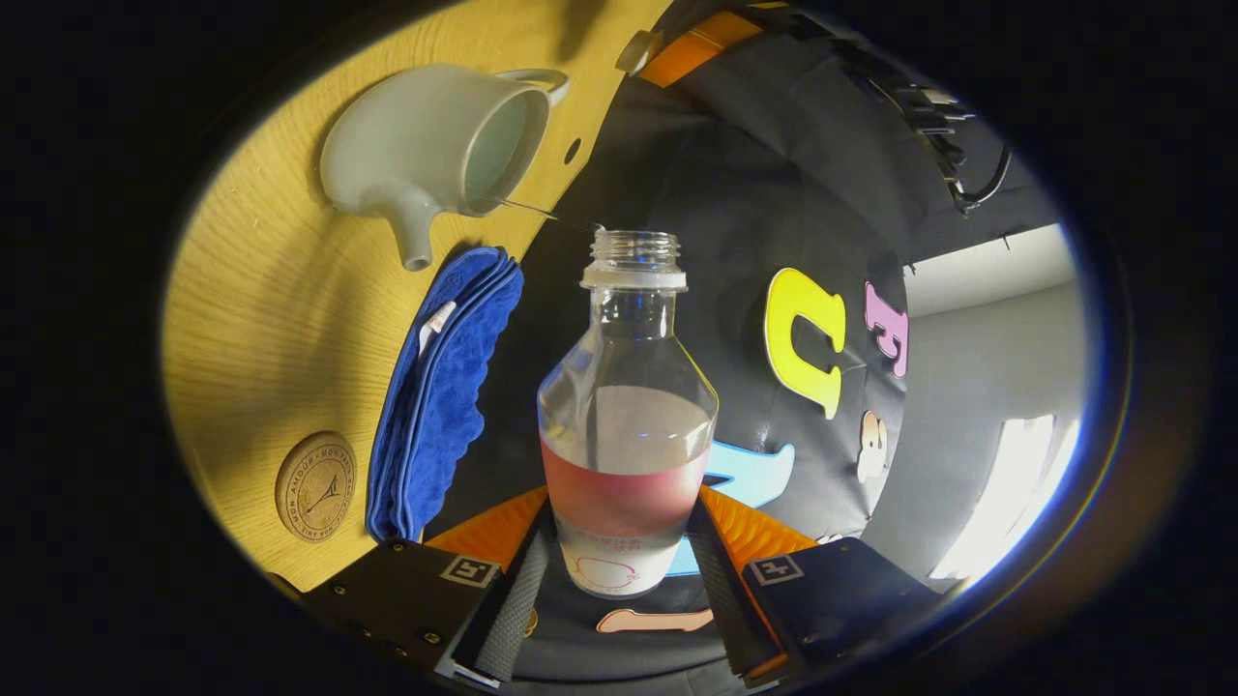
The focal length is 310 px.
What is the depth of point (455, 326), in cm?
21.8
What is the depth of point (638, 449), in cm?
7.7
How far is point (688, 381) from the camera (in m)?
0.086
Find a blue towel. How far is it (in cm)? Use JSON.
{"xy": [431, 423], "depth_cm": 21.6}
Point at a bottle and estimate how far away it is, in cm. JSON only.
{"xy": [625, 394], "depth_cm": 8.0}
